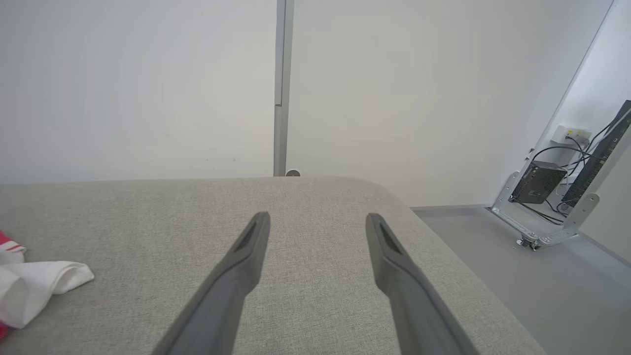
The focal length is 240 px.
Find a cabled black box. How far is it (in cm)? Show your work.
Position in the image: (537, 183)
Endpoints: (524, 202), (553, 163)
Size in pixels = sqrt((553 - 524)^2 + (202 - 163)^2) = 49 px
Real size ≈ 23.9 cm
Distance from the camera = focal length * real size / size in pixels = 240 * 23.9 / 49 = 117.1 cm
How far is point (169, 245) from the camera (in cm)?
25.7
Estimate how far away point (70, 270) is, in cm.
19.0
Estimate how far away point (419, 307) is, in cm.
6.6
